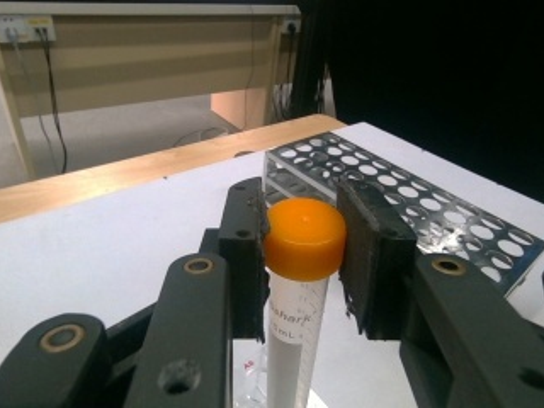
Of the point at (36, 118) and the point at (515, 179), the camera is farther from the point at (36, 118).
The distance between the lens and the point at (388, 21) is 1.3 m.
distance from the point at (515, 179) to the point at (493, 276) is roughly 1.0 m
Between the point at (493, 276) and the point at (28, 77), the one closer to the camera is the point at (493, 276).
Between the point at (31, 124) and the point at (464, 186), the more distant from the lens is the point at (31, 124).
